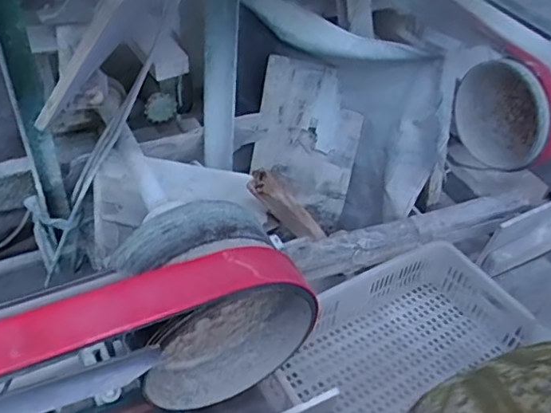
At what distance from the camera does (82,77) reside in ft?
3.138

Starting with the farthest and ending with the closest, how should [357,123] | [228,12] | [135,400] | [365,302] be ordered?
[357,123] > [365,302] > [228,12] > [135,400]

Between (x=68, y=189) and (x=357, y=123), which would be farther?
(x=357, y=123)

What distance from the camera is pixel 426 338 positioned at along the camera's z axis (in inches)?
53.91

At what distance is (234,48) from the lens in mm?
1062

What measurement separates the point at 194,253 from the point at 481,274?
0.928 meters

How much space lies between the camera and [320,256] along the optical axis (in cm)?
137.3

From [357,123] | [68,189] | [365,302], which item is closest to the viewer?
[68,189]

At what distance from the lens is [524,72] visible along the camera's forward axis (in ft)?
4.210

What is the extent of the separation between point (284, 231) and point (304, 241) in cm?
14.8

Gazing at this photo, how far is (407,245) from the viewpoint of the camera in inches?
55.94

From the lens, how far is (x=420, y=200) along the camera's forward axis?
162.1 centimetres

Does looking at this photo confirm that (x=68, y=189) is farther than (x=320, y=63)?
No

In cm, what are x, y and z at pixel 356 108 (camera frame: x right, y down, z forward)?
(23.3, -28.0, 156.4)

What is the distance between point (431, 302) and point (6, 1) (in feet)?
3.839

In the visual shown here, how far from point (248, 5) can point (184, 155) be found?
17.80 inches

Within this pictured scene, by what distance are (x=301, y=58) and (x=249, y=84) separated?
163mm

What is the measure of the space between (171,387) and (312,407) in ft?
0.730

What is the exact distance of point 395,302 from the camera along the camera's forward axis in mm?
1429

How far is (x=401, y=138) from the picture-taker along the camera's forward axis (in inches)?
57.34

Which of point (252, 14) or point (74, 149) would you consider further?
point (252, 14)

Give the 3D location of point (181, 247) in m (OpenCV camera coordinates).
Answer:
(-0.128, 0.056, 0.750)

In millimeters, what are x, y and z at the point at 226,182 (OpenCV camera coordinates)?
(-116, -57, 1287)
